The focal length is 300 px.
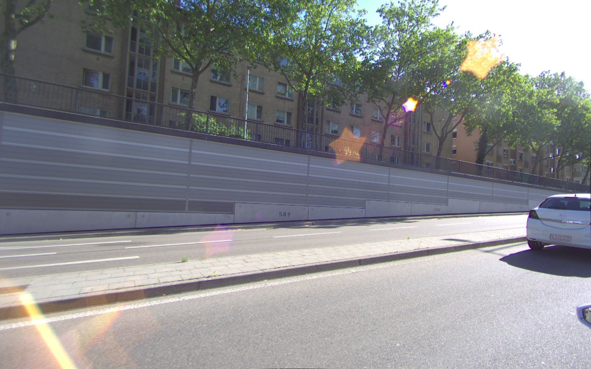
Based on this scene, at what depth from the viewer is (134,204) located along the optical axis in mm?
11905

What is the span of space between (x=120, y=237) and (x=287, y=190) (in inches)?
303

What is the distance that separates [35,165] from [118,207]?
9.36ft

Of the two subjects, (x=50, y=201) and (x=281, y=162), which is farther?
(x=281, y=162)

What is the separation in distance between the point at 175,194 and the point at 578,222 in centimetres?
1267

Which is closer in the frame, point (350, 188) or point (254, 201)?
point (254, 201)

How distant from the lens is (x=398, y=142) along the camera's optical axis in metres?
39.6

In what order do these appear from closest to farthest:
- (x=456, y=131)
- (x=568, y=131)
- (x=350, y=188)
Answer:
1. (x=350, y=188)
2. (x=568, y=131)
3. (x=456, y=131)

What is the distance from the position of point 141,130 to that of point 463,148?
52.4 m

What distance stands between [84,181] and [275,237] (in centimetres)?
746

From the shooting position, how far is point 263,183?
581 inches

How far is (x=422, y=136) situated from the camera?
41.9 metres

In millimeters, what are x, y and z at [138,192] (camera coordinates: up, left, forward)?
(-238, 6312, 12029)

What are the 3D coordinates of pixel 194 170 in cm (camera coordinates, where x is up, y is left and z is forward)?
(67, 447, 1309)

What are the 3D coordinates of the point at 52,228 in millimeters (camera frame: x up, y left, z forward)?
(-1403, 8534, 10562)

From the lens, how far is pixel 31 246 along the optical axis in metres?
8.05

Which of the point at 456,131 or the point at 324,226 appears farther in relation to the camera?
the point at 456,131

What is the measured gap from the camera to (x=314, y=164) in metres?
16.2

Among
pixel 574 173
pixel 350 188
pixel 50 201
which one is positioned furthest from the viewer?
pixel 574 173

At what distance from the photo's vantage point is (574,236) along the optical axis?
6.17 metres

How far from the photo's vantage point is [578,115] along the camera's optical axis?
38.3 m

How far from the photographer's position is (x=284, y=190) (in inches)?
604

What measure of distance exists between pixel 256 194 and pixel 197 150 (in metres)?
3.36
